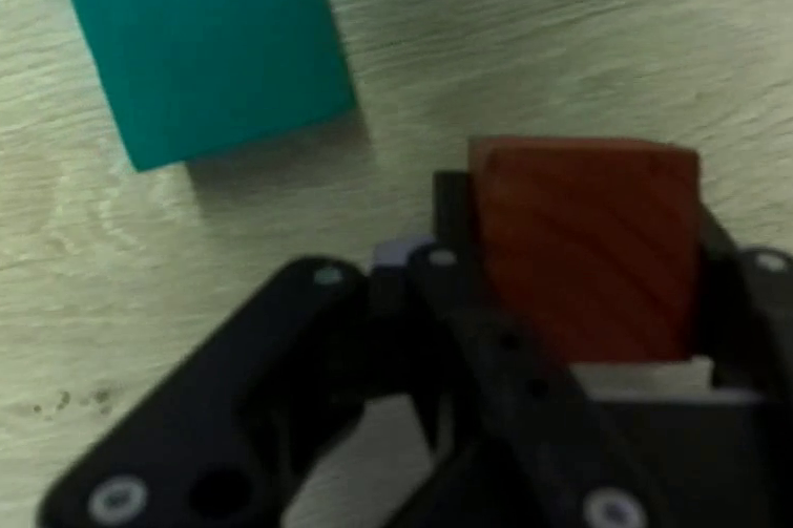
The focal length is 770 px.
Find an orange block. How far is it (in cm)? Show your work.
Location: (588, 256)
Edges: (587, 139), (587, 362)
Size in pixels = 362 - 139 = 223 px
Real size: about 4.0 cm
Depth = focal length * real size / size in pixels = 770 * 4.0 / 223 = 13.8 cm
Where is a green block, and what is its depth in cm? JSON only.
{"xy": [209, 25], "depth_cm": 15.7}
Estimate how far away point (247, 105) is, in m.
0.162
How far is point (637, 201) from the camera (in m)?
0.139
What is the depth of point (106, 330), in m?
0.216
